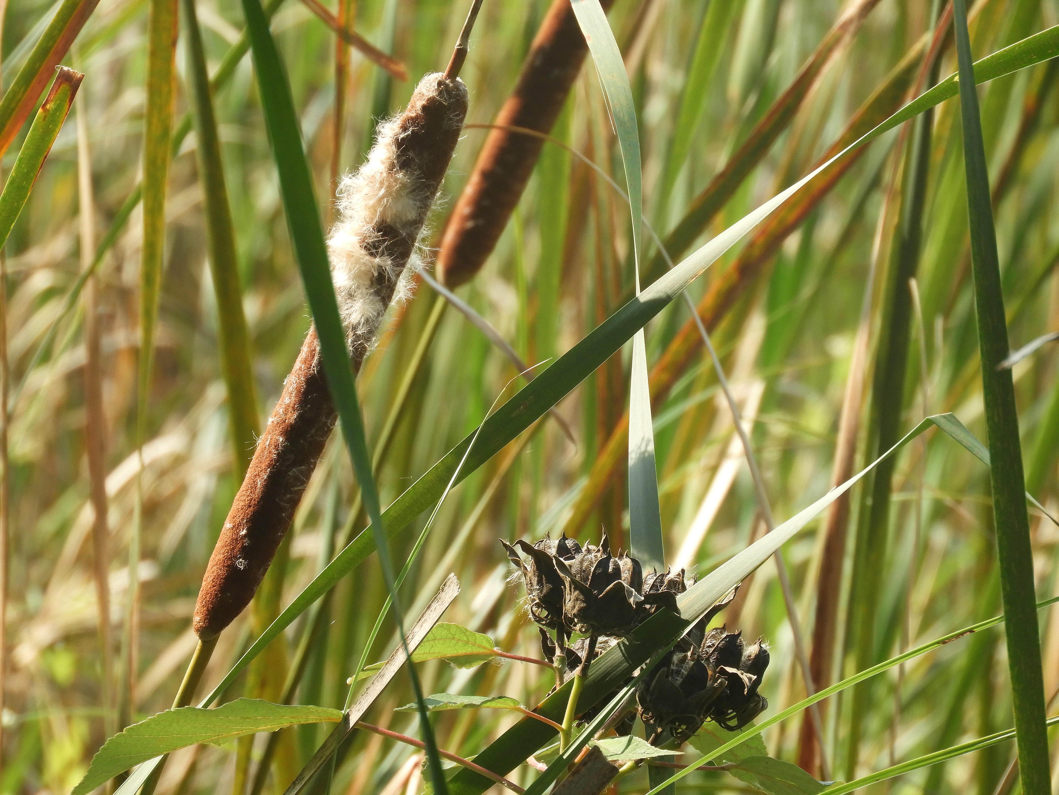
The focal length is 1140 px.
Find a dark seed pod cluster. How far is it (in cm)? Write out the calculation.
Pixel: (622, 610)
Endpoints: (501, 542), (755, 715)
Size in pixels = sqrt((755 - 501)^2 + (715 - 542)^2) = 307 px
Physical size: about 7.5 cm
Depth = focal length * physical size / size in pixels = 1140 * 7.5 / 307 = 27.9 cm
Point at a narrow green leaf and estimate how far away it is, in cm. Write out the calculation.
Pixel: (448, 649)
Endpoints: (364, 666), (491, 640)
Size in pixels = sqrt((491 - 364)^2 + (666 - 640)^2) = 130 px
Physical size: about 3.6 cm
Depth = focal length * physical size / size in pixels = 1140 * 3.6 / 130 = 31.6 cm
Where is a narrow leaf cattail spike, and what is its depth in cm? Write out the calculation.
Pixel: (362, 311)
Endpoints: (206, 637), (447, 78)
Size in pixels = sqrt((447 - 206)^2 + (637 - 78)^2) = 609 px
Physical size: about 16.5 cm
Depth = focal length * physical size / size in pixels = 1140 * 16.5 / 609 = 30.9 cm
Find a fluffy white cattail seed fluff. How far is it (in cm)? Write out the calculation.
Pixel: (391, 207)
Endpoints: (351, 347), (437, 73)
Size in pixels = sqrt((437 - 351)^2 + (347 - 73)^2) = 287 px
Physical size: about 7.8 cm
Depth = focal length * physical size / size in pixels = 1140 * 7.8 / 287 = 31.0 cm
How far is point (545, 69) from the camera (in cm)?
41.6
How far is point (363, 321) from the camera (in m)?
0.32
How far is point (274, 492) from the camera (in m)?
0.30
